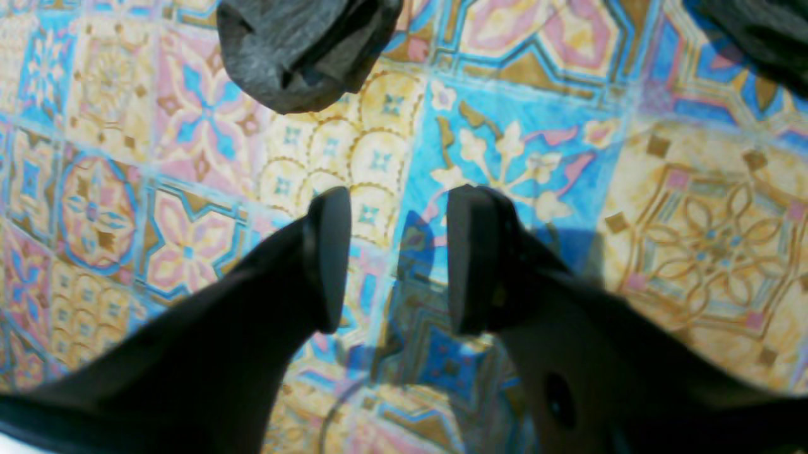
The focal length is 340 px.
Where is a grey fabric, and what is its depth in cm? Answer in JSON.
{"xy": [301, 45], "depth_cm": 16.2}
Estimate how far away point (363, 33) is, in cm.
17.3
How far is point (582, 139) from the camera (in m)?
0.166
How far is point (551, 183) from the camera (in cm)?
17.1
